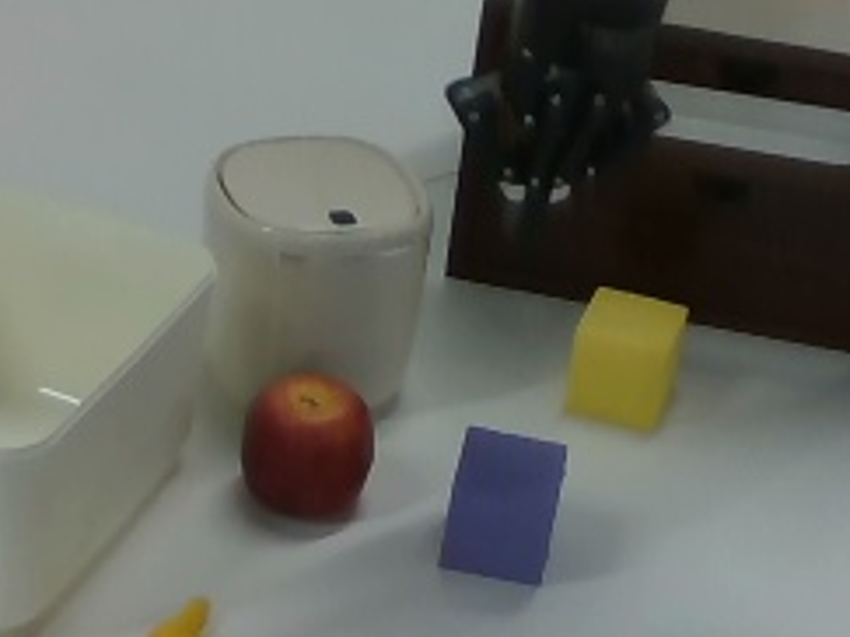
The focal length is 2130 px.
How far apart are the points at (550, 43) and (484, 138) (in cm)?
6.9
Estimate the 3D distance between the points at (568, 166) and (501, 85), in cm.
7.1
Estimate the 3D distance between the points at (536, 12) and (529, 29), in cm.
1.1
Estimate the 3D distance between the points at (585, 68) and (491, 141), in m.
0.072
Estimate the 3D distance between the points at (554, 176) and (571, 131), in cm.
3.0
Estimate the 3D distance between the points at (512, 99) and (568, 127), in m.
0.041
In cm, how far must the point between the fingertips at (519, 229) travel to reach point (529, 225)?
0.9
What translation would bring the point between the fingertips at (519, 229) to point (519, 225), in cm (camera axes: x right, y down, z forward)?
-0.1, -0.1, -1.8
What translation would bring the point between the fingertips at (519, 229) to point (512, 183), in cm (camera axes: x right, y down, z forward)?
-0.7, -2.2, -3.5
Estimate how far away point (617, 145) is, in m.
1.155
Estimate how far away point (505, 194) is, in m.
1.174
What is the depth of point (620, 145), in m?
1.156
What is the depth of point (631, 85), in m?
1.130
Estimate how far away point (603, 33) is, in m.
1.069
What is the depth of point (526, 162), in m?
1.146
